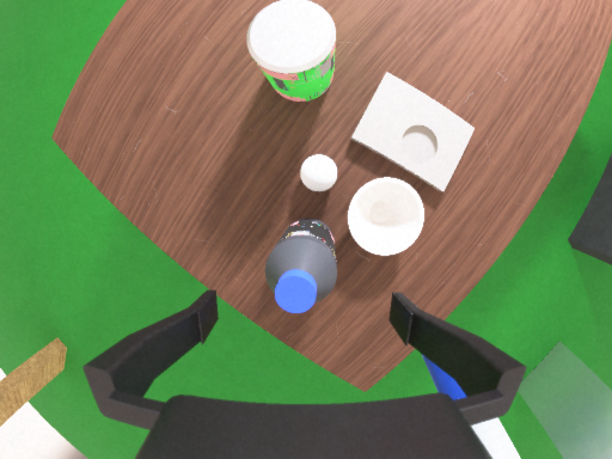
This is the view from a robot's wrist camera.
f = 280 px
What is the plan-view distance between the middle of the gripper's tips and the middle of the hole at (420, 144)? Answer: about 16 cm
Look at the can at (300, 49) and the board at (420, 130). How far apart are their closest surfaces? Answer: about 5 cm
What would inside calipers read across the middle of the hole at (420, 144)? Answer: about 4 cm
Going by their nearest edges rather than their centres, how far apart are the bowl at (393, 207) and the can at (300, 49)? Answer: about 11 cm
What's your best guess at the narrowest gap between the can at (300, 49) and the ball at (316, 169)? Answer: about 6 cm
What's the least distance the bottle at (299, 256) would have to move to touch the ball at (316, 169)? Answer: about 3 cm
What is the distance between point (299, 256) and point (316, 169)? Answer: about 10 cm
